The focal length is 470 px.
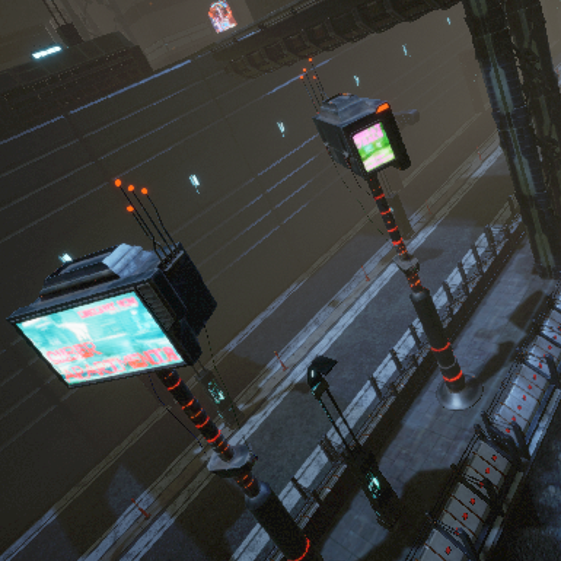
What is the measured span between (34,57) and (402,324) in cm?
1789

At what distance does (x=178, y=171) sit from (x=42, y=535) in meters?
14.1

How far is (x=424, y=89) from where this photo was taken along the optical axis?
98.1 feet

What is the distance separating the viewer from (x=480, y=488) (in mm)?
11290

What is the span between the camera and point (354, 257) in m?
24.3

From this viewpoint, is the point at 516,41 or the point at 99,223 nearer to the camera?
the point at 516,41

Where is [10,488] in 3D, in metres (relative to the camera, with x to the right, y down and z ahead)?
(-9.21, 7.06, 19.01)

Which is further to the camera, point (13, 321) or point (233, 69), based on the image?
point (233, 69)

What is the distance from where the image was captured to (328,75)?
24801mm

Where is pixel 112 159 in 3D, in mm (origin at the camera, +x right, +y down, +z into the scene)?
(-6487, -4899, 19015)

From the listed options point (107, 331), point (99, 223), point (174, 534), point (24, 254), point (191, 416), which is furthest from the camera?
point (99, 223)

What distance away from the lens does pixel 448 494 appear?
12133mm

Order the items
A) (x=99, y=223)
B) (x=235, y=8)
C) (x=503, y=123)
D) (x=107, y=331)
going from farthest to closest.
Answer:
1. (x=235, y=8)
2. (x=99, y=223)
3. (x=503, y=123)
4. (x=107, y=331)

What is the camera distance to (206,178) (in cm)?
2163

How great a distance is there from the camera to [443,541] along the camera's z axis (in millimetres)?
10758

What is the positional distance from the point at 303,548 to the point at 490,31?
1384cm

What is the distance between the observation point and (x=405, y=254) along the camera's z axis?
39.2 feet

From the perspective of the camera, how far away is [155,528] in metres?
16.3

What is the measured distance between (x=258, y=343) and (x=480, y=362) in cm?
1029

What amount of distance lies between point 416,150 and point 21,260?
928 inches

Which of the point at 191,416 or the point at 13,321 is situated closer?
the point at 13,321

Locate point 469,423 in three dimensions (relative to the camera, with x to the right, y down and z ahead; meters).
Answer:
(5.46, 4.01, 13.33)

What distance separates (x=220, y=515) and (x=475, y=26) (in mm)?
16335
